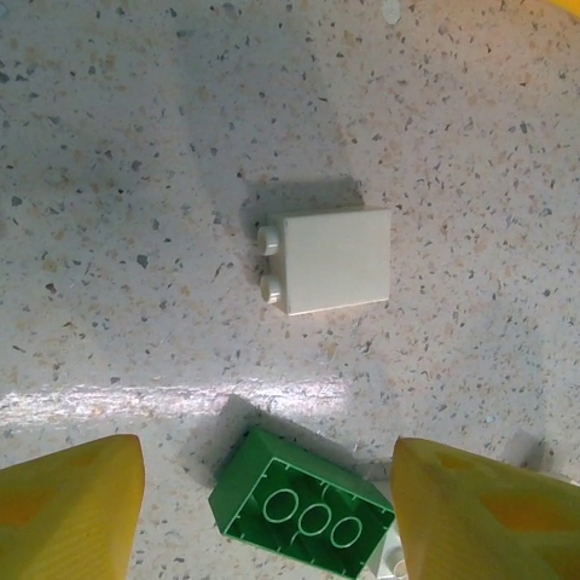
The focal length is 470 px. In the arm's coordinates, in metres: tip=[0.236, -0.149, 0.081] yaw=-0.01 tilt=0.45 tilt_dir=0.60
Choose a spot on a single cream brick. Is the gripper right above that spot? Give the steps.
Single cream brick: pixel (336, 260)
Going straight down, the gripper lands at: (188, 348)
Offset right in the picture ≈ 0.046 m
Offset up in the picture ≈ 0.029 m
Picture right, in the arm's axes = (cos(yaw), sin(yaw)) = (cos(-0.01), sin(-0.01)) = (1.000, -0.010)
Picture up, in the arm's axes = (-sin(yaw), cos(yaw)) = (0.010, 1.000)
Move = offset right × picture right + offset up × picture up = 0.046 × (1.000, -0.010) + 0.029 × (0.010, 1.000) = (0.046, 0.029) m
New position = tip + move = (0.236, -0.149) + (0.046, 0.029) = (0.282, -0.120) m
Distance to move = √(0.046² + 0.029²) = 0.054 m
Lined up (within 0.02 m)? 0.054 ≥ 0.02, so no
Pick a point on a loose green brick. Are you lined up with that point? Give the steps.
Loose green brick: pixel (302, 508)
Going straight down, the gripper lands at: (188, 348)
Offset right in the picture ≈ 0.035 m
Offset up in the picture ≈ -0.057 m
Picture right, in the arm's axes = (cos(yaw), sin(yaw)) = (cos(-0.01), sin(-0.01)) = (1.000, -0.010)
Picture up, in the arm's axes = (-sin(yaw), cos(yaw)) = (0.010, 1.000)
Move = offset right × picture right + offset up × picture up = 0.035 × (1.000, -0.010) + (-0.057) × (0.010, 1.000) = (0.034, -0.057) m
New position = tip + move = (0.236, -0.149) + (0.034, -0.057) = (0.270, -0.206) m
Distance to move = √(0.034² + (-0.057)²) = 0.066 m
Lined up (within 0.02 m)? 0.066 ≥ 0.02, so no
